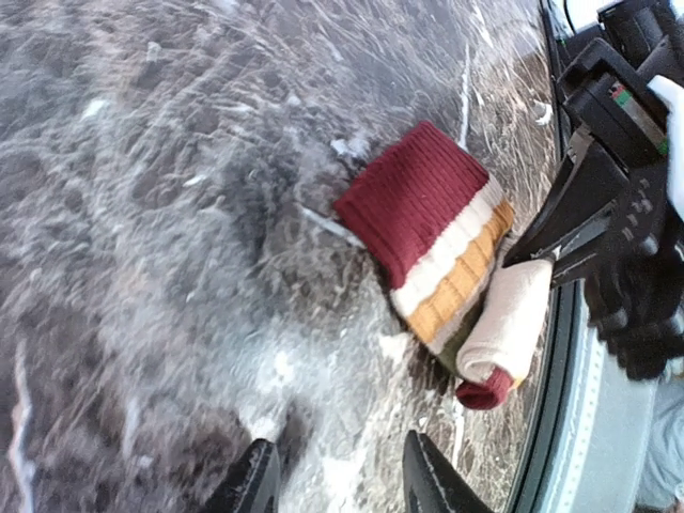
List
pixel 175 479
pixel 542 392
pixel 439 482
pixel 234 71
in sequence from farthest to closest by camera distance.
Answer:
pixel 542 392 > pixel 234 71 > pixel 175 479 > pixel 439 482

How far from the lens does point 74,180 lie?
84mm

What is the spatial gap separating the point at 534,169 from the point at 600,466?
0.293 metres

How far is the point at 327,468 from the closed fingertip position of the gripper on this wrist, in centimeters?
3.2

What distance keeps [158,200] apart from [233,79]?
0.051m

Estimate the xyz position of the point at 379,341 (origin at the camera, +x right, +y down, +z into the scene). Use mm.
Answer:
(17, 31, 133)

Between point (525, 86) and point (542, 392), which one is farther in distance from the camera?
point (525, 86)

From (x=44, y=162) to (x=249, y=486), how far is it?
0.099m

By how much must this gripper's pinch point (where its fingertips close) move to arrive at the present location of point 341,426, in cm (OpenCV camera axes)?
(0.1, 0.7, 2.8)

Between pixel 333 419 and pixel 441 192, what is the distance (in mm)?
97

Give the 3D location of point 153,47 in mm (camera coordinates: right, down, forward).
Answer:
(-61, -71, 100)

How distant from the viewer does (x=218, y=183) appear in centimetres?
10.8

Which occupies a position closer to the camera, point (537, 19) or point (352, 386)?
point (352, 386)

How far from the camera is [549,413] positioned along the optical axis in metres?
0.200

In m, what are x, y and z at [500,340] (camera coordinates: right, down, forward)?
(0.062, 0.031, 0.124)

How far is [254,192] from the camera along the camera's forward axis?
11.4 centimetres

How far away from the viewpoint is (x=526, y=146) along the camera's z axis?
225 millimetres

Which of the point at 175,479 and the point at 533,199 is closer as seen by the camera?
the point at 175,479

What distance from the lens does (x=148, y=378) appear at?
8.9 cm

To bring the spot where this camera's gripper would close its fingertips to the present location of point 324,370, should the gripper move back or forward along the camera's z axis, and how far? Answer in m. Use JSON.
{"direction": "forward", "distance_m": 0.028}

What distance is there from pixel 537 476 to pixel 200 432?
0.219 meters

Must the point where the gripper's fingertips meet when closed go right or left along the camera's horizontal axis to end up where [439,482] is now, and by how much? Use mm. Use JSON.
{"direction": "right", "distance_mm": 19}

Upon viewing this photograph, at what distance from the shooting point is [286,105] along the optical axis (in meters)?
0.125

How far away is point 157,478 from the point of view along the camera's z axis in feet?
0.277

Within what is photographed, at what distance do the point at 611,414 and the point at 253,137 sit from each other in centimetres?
39.7

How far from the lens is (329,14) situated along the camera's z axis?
14.5 centimetres

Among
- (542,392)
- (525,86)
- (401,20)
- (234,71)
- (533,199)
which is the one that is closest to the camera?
(234,71)
